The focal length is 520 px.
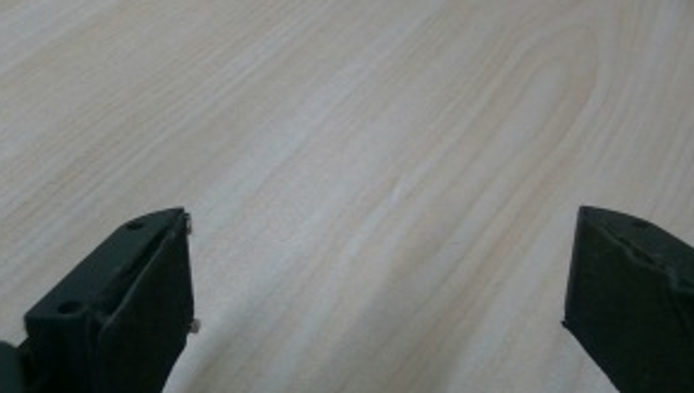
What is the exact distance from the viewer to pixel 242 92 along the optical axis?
6.22 inches

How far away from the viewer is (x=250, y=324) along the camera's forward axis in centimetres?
12.3

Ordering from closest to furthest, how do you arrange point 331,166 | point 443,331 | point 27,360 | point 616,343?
point 27,360, point 616,343, point 443,331, point 331,166

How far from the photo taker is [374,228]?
14.0 centimetres

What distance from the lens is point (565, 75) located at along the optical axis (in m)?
0.182

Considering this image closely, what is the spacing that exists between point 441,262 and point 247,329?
53 mm

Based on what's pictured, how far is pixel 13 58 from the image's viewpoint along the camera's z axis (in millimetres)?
153

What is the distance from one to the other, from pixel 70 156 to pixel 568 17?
179mm

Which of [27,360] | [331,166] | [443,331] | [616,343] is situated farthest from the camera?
[331,166]

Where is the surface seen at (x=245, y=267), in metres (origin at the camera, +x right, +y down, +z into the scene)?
(-0.025, 0.018, 0.130)

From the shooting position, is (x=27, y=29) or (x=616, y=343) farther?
(x=27, y=29)

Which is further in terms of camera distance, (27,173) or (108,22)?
(108,22)

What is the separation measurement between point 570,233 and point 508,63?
0.214 feet

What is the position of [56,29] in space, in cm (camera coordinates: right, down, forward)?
(-9.1, -5.2, 16.1)

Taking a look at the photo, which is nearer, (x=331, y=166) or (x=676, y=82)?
(x=331, y=166)

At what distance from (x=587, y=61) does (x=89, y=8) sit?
6.76 inches

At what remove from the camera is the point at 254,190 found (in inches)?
5.56

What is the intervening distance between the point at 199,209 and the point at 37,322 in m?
0.077

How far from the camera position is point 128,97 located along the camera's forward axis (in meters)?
0.151

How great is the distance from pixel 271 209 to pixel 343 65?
0.058m

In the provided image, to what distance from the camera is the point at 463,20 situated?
0.620 feet

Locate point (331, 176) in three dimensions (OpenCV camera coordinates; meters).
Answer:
(-0.004, -0.006, 0.147)

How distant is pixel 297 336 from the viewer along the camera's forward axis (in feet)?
0.403
